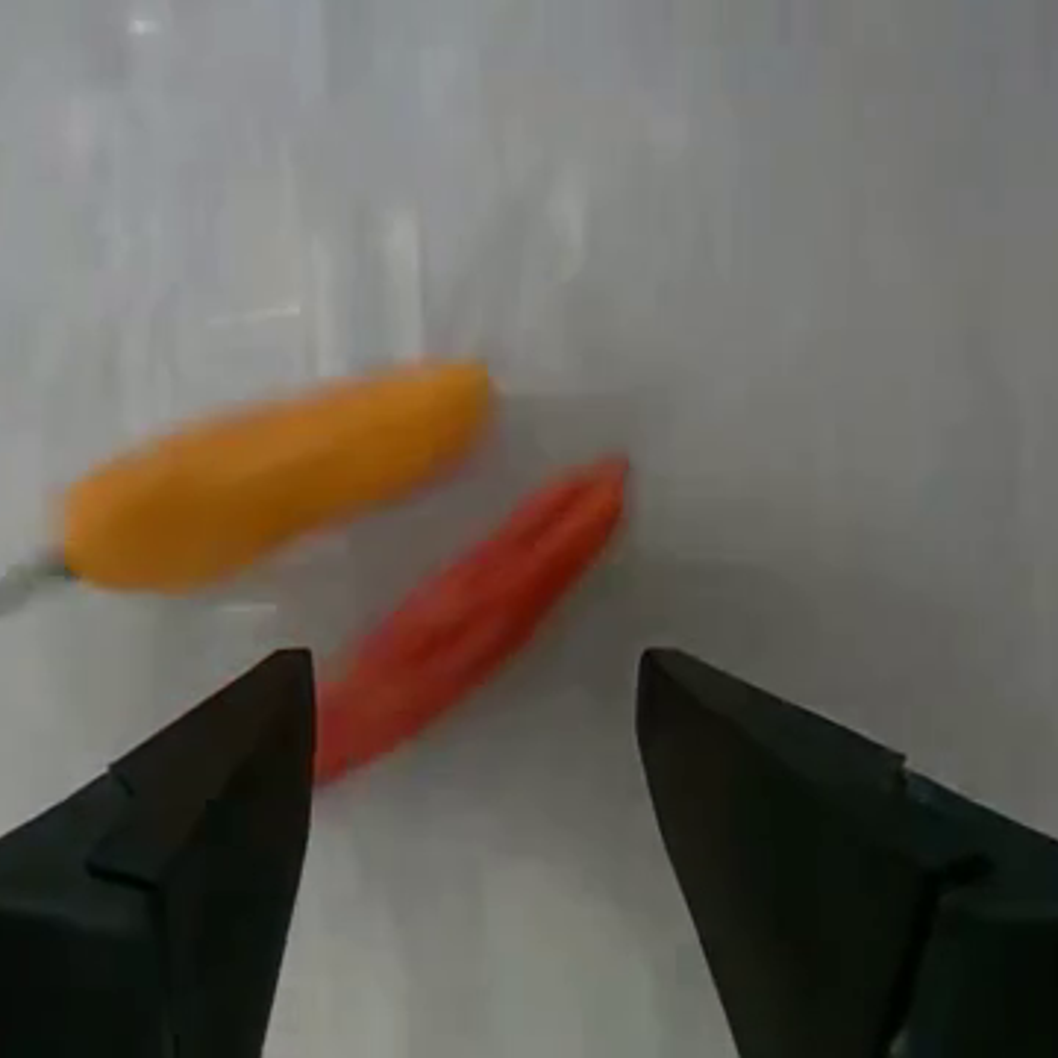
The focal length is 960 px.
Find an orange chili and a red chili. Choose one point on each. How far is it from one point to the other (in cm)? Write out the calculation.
Orange chili: at (263, 483), depth ≈ 11.6 cm
Red chili: at (465, 615), depth ≈ 11.6 cm
Offset in the image plane ≈ 2.9 cm
Depth offset = 11.6 - 11.6 = 0.0 cm
Distance = √(offset in the image plane² + depth offset²) = √(2.9² + 0.0²) = 2.9 cm
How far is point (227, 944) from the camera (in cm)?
7.0
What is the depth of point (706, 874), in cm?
9.5
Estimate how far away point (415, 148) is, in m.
0.121
